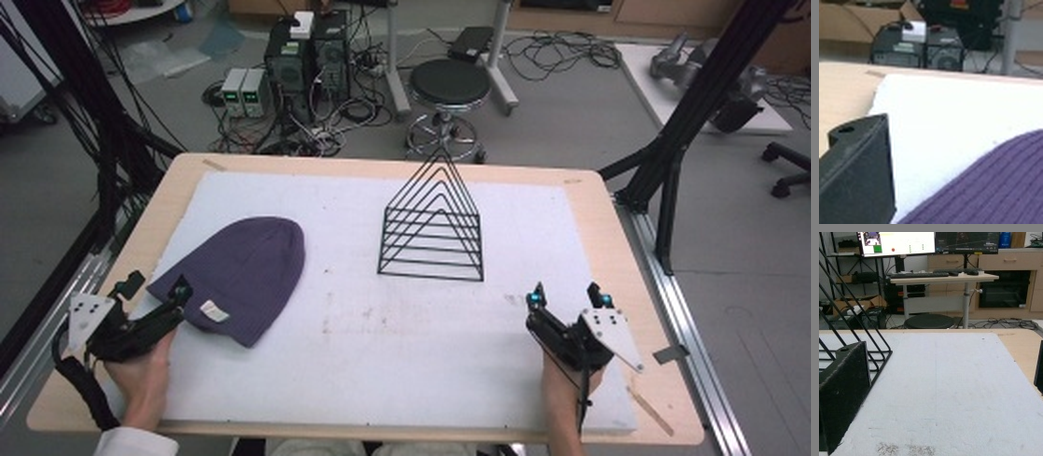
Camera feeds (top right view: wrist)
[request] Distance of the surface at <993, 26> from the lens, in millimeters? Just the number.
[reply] 2818
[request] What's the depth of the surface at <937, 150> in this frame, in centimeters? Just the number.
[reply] 30.2
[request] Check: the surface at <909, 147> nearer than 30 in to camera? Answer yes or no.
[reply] yes
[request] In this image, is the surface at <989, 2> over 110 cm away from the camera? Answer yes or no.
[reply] yes
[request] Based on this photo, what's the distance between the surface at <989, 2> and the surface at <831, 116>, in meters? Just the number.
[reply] 2.522
